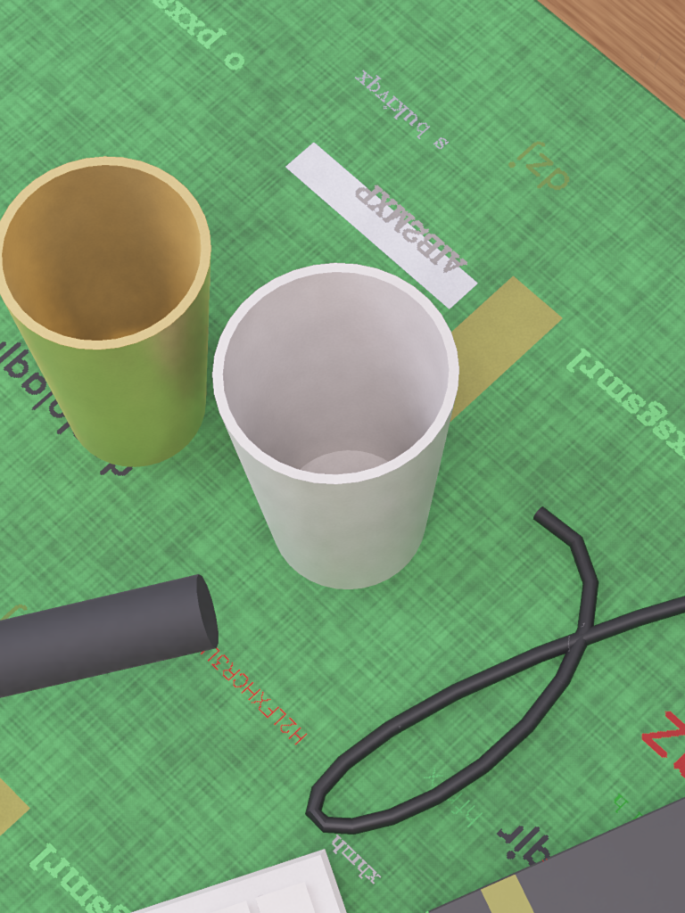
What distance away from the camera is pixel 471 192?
3.399 ft

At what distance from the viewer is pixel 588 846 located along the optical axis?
2.940 feet

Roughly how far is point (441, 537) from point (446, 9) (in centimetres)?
20.7

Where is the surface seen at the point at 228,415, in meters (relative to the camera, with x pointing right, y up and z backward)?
(-0.034, 0.012, -0.881)

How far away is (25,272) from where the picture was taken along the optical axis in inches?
36.83

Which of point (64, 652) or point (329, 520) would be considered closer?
point (64, 652)

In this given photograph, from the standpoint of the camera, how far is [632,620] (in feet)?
3.152

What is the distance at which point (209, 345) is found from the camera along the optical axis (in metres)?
1.015

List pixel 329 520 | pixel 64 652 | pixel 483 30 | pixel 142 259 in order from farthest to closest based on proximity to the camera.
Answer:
pixel 483 30 > pixel 142 259 > pixel 329 520 > pixel 64 652

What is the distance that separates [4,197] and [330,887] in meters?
0.282

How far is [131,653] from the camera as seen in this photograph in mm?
844

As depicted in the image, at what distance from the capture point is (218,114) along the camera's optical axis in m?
1.053

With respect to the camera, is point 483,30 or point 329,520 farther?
point 483,30

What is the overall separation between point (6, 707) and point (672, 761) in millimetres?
216

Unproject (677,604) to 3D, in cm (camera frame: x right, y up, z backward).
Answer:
(10.9, -4.8, -96.3)

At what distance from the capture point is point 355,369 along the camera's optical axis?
3.109ft

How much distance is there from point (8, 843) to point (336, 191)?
10.18 inches

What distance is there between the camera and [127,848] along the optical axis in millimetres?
940

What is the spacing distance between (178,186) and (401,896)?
23.3cm

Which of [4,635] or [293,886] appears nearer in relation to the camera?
[4,635]

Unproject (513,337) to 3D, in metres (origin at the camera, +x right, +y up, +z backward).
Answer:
(0.058, 0.041, -1.011)

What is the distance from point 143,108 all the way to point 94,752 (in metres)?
0.242

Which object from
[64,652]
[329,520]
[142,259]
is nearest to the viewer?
[64,652]
